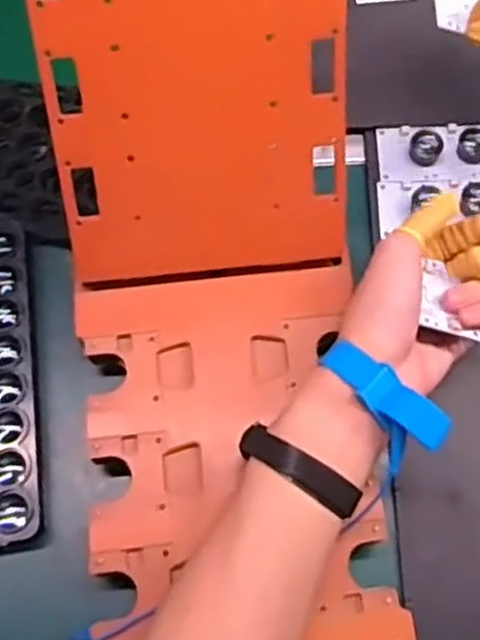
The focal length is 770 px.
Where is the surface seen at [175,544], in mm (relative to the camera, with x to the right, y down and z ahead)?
(-34, 119, 420)

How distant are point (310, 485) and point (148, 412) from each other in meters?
0.109

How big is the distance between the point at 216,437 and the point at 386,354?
0.357 feet

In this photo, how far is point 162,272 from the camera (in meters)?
0.461

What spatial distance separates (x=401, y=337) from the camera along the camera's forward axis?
40.8 cm

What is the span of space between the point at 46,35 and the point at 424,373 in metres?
0.266

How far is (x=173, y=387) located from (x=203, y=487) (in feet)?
0.194

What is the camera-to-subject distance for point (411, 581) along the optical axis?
1.450 feet

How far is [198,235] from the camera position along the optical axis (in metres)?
0.451

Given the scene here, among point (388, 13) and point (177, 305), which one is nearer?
point (177, 305)

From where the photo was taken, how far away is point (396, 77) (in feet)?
2.330

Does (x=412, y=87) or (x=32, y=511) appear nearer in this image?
(x=32, y=511)

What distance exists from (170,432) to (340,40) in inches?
9.22

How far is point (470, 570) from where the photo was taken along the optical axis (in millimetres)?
447

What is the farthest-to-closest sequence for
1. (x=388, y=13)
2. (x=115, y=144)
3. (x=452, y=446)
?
(x=388, y=13) → (x=452, y=446) → (x=115, y=144)

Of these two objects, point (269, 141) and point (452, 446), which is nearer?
point (269, 141)

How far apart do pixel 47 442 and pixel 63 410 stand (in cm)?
2.1

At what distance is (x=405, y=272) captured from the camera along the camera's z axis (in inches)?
16.31

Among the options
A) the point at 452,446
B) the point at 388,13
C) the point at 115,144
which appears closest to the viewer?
the point at 115,144

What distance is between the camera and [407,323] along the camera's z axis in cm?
41.1

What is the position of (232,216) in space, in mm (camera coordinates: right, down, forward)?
(-5, -60, 447)

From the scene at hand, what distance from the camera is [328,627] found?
407mm

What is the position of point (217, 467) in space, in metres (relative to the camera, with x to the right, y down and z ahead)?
(-0.012, 0.081, 0.434)
